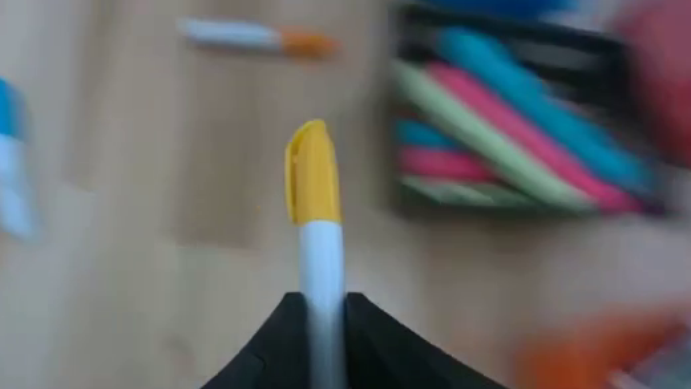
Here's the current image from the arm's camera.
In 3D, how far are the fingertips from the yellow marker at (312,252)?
1.5 centimetres

